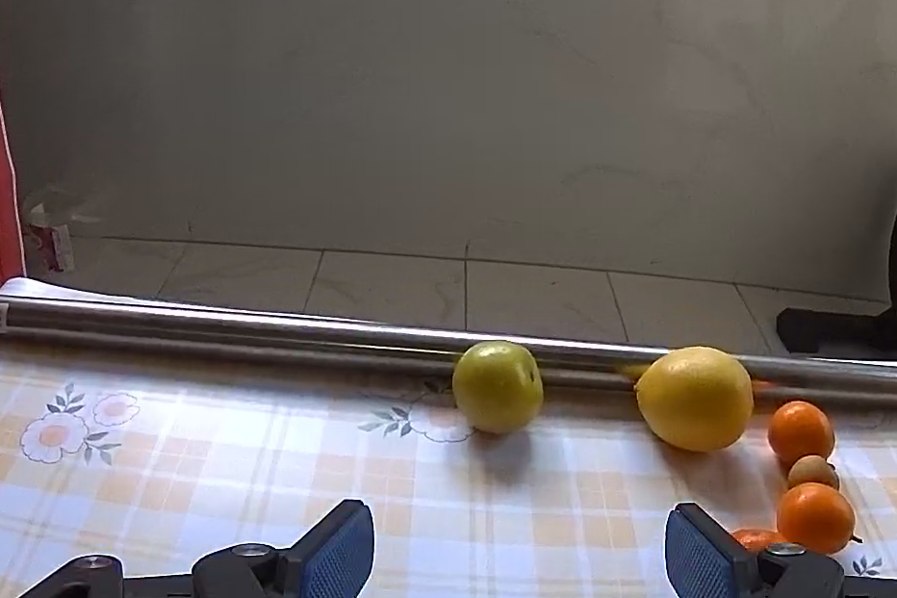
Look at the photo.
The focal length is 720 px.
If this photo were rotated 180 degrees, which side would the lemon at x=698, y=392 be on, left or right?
Left.

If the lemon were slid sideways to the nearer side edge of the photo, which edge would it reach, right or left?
Right.

